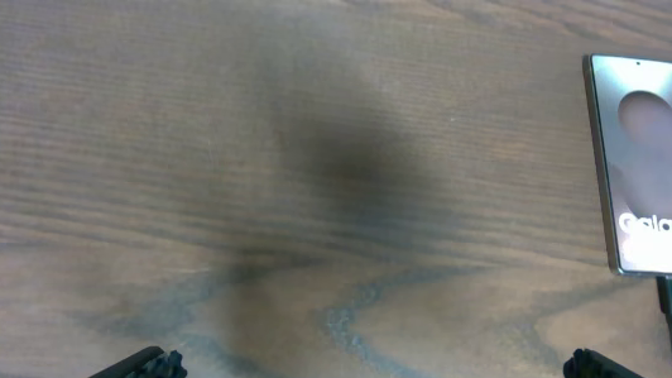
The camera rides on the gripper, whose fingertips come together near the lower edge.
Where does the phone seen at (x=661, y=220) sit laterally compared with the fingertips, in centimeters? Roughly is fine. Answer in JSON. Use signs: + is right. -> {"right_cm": 19}
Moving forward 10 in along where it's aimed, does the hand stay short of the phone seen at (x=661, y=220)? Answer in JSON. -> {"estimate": false}
